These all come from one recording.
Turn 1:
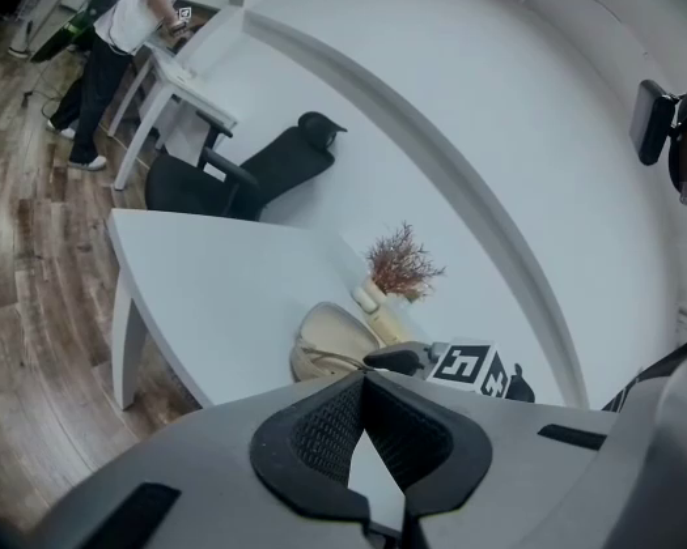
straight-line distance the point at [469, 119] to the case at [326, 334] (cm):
113.8
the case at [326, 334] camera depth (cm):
29.1
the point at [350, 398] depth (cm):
8.7
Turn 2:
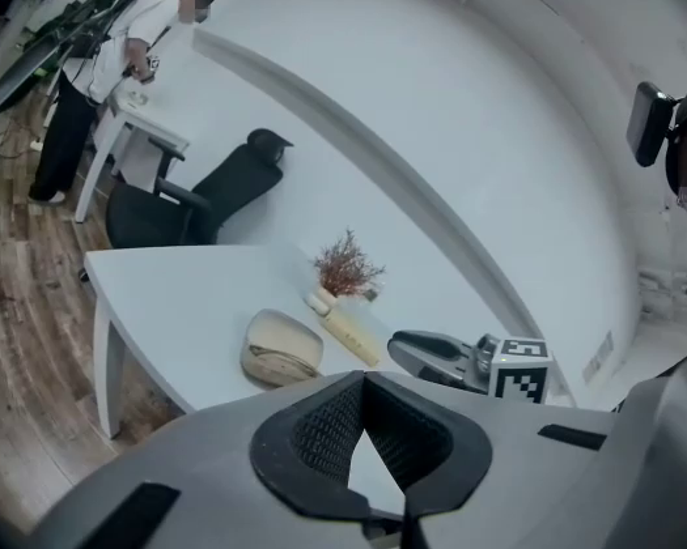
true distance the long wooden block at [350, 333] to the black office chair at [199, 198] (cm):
75.6
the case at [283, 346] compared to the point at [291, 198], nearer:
case at [283, 346]
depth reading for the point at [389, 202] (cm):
106.8
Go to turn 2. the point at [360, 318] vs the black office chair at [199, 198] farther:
point at [360, 318]
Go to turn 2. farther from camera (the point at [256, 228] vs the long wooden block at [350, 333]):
point at [256, 228]
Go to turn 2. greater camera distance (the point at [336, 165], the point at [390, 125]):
point at [336, 165]
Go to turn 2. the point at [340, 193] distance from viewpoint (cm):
107.6
